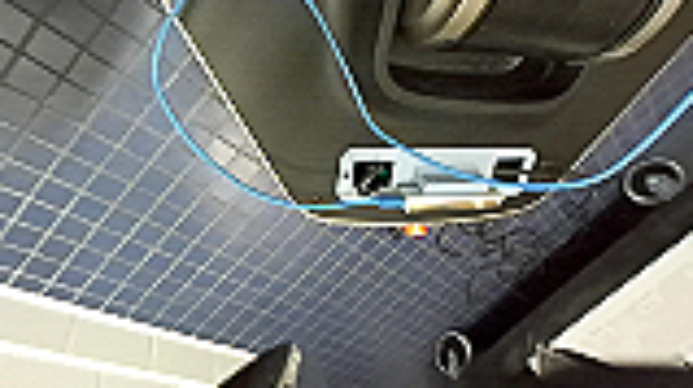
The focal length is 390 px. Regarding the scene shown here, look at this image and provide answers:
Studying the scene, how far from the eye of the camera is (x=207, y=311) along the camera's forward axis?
0.83m

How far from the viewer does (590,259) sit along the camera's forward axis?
3.931 feet

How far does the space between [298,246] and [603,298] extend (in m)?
0.74

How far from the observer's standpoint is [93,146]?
23.35 inches

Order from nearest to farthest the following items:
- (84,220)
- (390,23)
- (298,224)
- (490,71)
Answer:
(390,23) → (490,71) → (84,220) → (298,224)

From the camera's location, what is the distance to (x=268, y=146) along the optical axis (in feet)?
1.08

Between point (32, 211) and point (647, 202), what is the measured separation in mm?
1352

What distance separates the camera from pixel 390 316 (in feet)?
3.44

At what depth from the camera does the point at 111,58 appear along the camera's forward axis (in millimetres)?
543

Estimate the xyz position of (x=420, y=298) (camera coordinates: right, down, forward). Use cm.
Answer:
(20.1, 28.5, 105.2)

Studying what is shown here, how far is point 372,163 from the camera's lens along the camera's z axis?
36.2cm

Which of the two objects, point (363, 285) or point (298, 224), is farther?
point (363, 285)

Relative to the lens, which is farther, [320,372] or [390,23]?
[320,372]

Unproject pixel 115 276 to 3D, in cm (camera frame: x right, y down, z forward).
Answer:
(-42.7, 15.3, 71.4)

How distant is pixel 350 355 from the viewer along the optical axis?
1086 mm

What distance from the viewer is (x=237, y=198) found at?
71.2 centimetres

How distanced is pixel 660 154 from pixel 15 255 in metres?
1.47

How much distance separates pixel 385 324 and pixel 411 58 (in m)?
0.85

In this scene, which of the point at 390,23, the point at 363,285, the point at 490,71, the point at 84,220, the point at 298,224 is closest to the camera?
the point at 390,23

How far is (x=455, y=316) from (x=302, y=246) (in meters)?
0.58

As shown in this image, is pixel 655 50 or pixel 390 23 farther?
pixel 655 50

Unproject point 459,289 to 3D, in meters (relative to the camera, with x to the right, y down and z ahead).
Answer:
(0.318, 0.270, 1.084)

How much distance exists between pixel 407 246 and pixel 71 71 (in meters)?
0.71
